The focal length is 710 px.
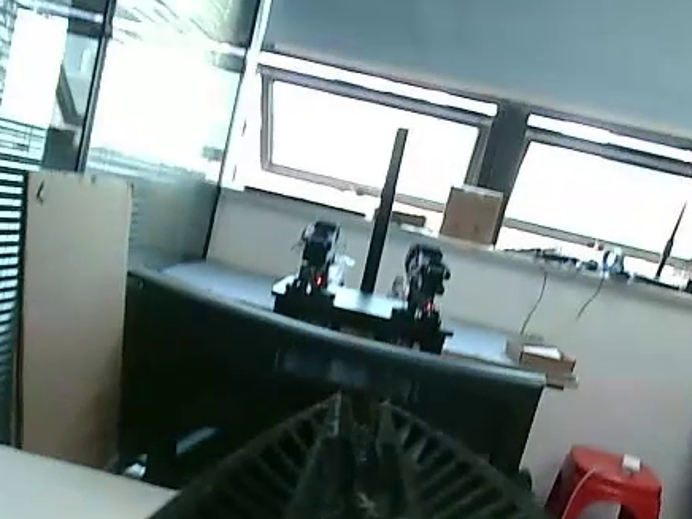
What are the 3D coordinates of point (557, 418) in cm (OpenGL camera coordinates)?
(67.0, -50.2, -220.1)

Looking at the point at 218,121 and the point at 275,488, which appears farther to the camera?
the point at 218,121

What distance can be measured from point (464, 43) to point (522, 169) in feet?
1.412

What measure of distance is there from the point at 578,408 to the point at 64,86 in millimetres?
1690

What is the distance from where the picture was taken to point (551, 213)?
2265 mm

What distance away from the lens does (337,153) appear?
2.288 m

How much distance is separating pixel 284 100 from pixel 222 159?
1.046ft

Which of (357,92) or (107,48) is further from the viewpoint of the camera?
(357,92)

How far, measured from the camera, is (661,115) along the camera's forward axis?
6.792 ft

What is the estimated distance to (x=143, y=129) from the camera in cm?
160.8

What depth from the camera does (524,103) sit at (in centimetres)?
219.5

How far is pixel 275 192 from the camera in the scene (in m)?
2.292

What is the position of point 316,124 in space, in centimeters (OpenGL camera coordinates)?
(-9.1, 42.4, -230.0)

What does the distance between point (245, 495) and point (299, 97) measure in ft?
7.456

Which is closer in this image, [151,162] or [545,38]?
[151,162]

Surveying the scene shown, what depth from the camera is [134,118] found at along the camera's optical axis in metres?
1.556

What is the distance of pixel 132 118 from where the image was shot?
1547mm

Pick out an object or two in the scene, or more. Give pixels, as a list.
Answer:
- red stool [605, 500]
